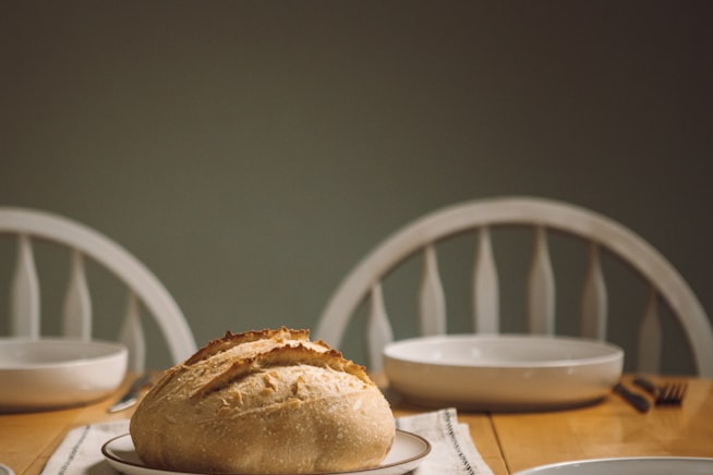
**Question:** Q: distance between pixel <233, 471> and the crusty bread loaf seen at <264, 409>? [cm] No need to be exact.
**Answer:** Approximately 6 centimeters.

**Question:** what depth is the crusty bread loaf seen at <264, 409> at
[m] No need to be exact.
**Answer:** Its depth is about 1.53 meters.

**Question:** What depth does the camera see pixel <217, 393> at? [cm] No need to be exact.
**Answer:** Pixel <217, 393> sits about 154 centimeters away.

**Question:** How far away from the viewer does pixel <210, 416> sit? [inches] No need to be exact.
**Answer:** I'd estimate 60 inches.

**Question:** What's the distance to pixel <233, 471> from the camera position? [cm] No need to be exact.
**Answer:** Depth: 153 centimeters.

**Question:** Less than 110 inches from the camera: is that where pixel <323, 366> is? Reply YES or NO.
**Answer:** YES

